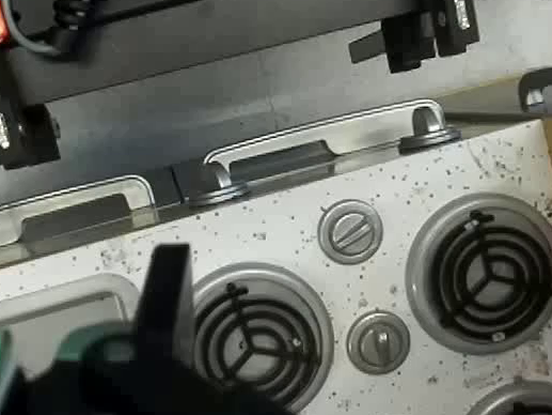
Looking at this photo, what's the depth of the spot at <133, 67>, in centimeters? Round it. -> roughly 46 cm
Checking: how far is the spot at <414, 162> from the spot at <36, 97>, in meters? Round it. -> roughly 0.31 m
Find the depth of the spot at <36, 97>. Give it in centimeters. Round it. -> roughly 45 cm
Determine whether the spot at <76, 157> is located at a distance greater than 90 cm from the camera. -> yes
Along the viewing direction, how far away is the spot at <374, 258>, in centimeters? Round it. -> roughly 63 cm
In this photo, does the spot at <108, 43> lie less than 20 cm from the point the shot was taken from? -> no
